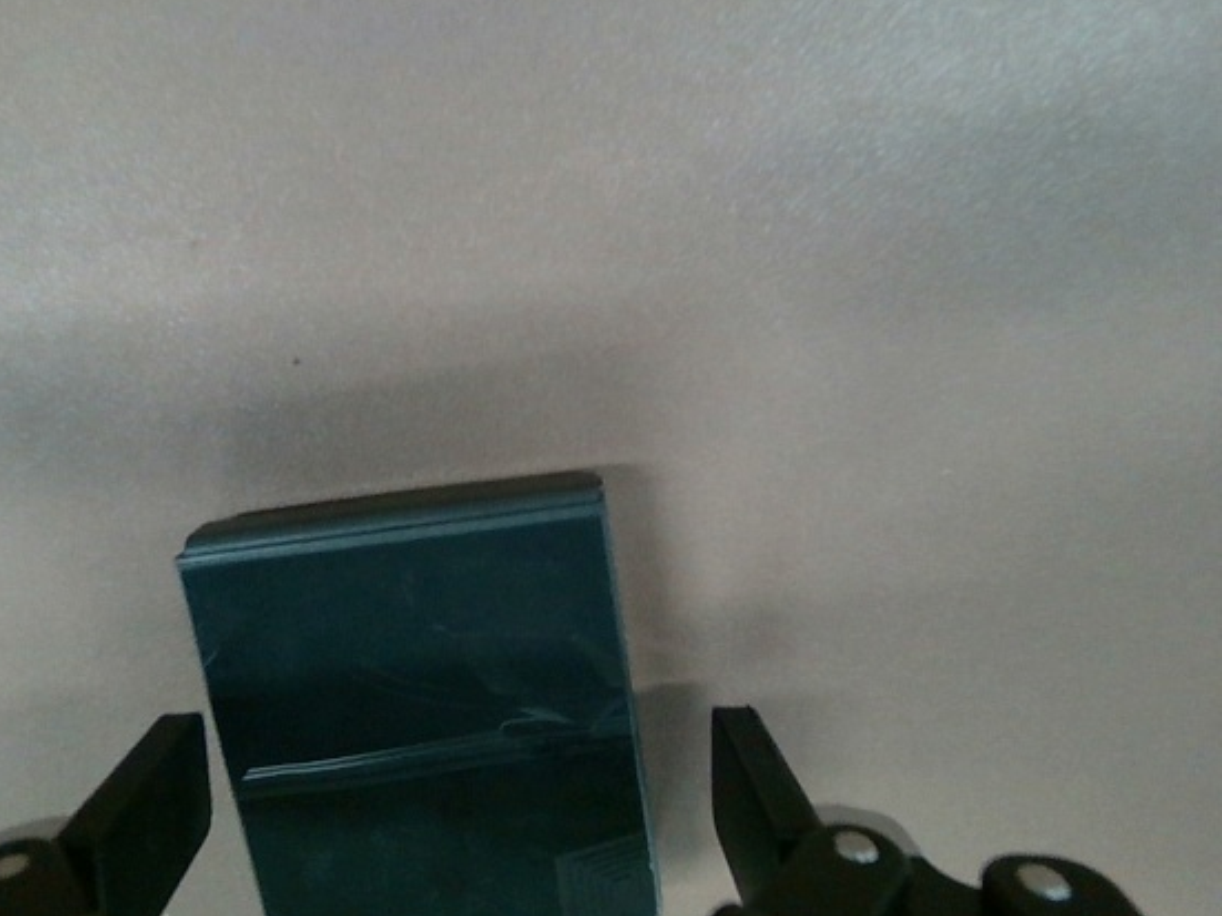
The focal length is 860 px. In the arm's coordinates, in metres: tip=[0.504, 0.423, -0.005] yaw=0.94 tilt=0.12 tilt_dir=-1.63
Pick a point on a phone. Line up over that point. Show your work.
Phone: pixel (420, 710)
Going straight down, the gripper lands at: (460, 726)
Error right in the picture ≈ -0.003 m
Error up in the picture ≈ 0.015 m
Picture right, in the arm's axes = (cos(yaw), sin(yaw)) = (cos(0.94), sin(0.94)) = (0.590, 0.808)
Picture up, in the arm's axes = (-sin(yaw), cos(yaw)) = (-0.808, 0.590)
Move = error right × picture right + error up × picture up = -0.003 × (0.590, 0.808) + 0.015 × (-0.808, 0.590) = (-0.014, 0.006) m
Target = tip + move = (0.504, 0.423) + (-0.014, 0.006) = (0.490, 0.429) m
Distance to move = √((-0.014)² + 0.006²) = 0.015 m
Lined up before the move (within 0.02 m)? 0.015 < 0.02, so yes
